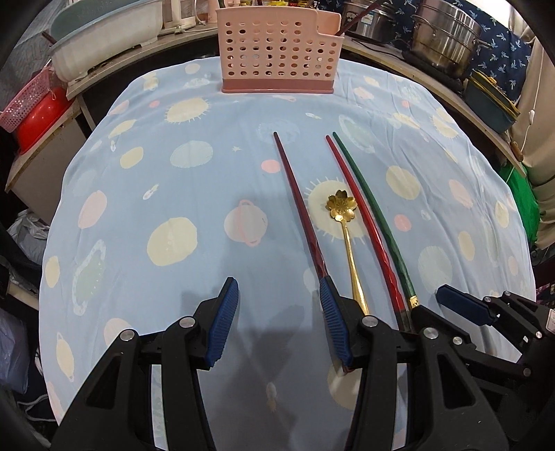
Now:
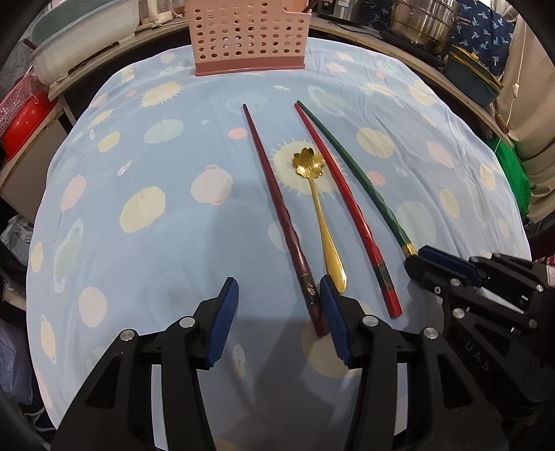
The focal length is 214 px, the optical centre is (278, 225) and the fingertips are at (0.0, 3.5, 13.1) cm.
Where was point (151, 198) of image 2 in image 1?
[181, 230]
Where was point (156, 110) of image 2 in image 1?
[183, 128]
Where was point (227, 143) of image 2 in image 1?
[260, 176]
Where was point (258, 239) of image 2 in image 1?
[293, 286]
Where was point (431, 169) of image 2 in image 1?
[452, 211]
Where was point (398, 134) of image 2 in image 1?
[423, 172]
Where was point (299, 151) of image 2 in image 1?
[333, 193]
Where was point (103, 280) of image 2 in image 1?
[132, 313]
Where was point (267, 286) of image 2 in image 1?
[299, 329]
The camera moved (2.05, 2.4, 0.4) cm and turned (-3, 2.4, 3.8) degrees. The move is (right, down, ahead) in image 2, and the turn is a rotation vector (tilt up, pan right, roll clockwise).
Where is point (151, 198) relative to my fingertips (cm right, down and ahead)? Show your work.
Same point in image 1: (181, 230)
Lens distortion: too large to triangulate
Depth ≈ 15.5 cm
Right of the camera ≈ -10.6 cm
Down from the camera ≈ -2.2 cm
From the fingertips = (right, down, depth) - fingertips = (-10.6, -2.2, 15.5) - (0.0, 3.5, 13.1) = (-10.6, -5.7, 2.4) cm
If I closed now, would that point be between the fingertips? no
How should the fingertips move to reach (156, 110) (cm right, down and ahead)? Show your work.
Same point in image 1: (183, 128)
Lens distortion: too large to triangulate
Depth ≈ 21.5 cm
Right of the camera ≈ -15.8 cm
Down from the camera ≈ -14.9 cm
From the fingertips = (right, down, depth) - fingertips = (-15.8, -14.9, 21.5) - (0.0, 3.5, 13.1) = (-15.8, -18.4, 8.4) cm
If I closed now, would that point be between the fingertips? no
